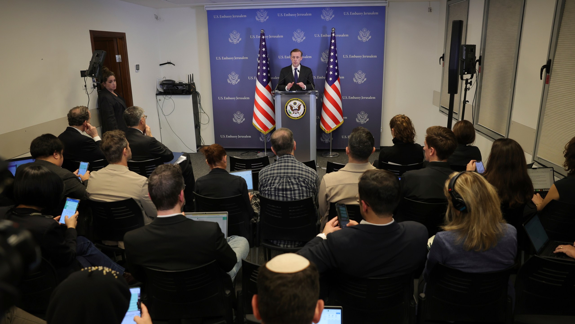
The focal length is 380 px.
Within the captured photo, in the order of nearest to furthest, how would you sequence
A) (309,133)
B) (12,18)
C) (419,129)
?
(12,18) → (309,133) → (419,129)

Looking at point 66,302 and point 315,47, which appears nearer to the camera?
point 66,302

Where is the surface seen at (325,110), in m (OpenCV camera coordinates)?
(0.71, -0.97, 7.09)

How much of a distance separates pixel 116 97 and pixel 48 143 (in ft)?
9.20

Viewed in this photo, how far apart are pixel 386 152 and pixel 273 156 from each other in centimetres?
377

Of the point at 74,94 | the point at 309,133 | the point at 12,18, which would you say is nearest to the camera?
the point at 12,18

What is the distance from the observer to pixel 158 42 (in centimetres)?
746

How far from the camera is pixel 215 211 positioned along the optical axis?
257 cm

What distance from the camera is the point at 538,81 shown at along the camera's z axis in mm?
4031

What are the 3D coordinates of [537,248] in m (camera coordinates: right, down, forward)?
(1.55, 0.54, 2.35)

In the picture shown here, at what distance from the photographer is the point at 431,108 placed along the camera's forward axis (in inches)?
291

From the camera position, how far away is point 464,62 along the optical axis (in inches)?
201

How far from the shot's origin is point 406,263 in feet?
5.68

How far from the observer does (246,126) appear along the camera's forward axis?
7.64 meters

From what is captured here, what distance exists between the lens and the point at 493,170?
262cm

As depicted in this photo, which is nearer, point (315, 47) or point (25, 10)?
point (25, 10)

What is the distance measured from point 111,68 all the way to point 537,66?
6128 mm

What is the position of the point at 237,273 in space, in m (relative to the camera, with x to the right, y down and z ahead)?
(-0.44, 0.97, 3.31)

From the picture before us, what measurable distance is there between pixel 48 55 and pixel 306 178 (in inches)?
151

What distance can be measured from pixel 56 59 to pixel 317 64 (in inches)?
167

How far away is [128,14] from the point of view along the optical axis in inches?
255

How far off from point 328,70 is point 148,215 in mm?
4795
